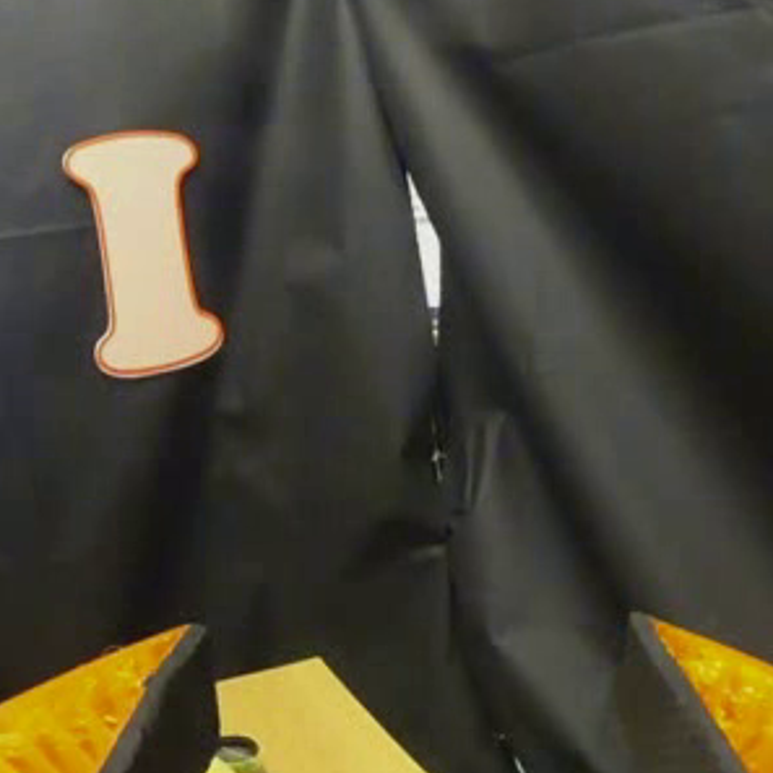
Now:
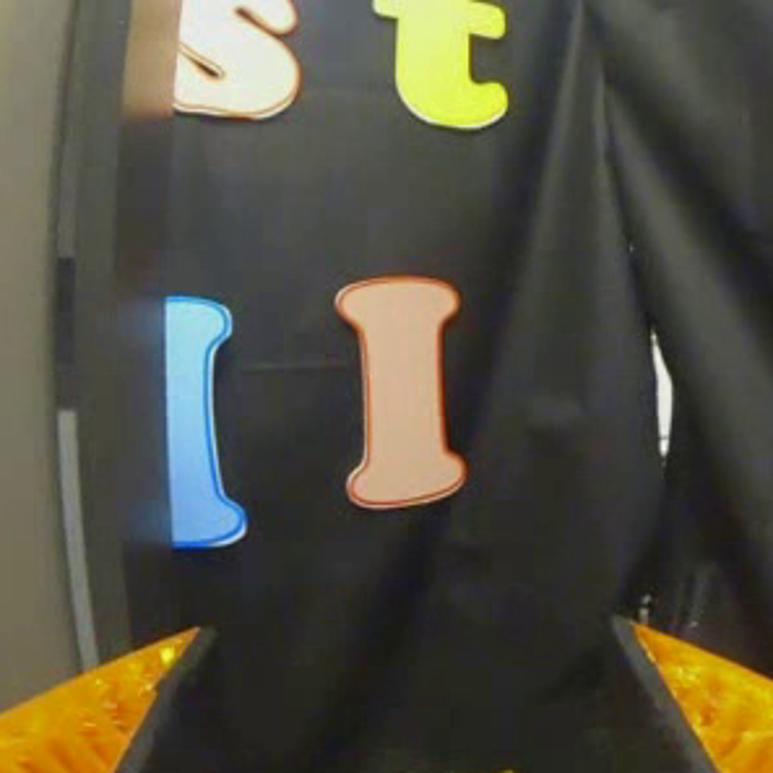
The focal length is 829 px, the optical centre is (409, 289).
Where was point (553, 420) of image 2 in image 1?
[311, 271]
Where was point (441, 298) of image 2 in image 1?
[176, 151]
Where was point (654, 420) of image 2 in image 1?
[419, 262]
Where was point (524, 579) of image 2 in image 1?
[302, 442]
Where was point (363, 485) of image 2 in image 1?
[111, 354]
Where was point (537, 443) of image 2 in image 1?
[299, 297]
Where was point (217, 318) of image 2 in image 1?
out of view
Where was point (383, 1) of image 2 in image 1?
out of view
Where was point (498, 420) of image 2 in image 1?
[256, 277]
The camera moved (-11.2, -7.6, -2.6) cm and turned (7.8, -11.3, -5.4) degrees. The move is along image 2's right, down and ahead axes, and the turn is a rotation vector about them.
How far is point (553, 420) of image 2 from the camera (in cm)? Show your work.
In image 1: (311, 271)
Lens distortion: too large to triangulate
Estimated depth ≈ 106.4 cm
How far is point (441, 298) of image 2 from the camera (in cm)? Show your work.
In image 1: (176, 151)
Lens distortion: too large to triangulate
Estimated depth ≈ 103.5 cm
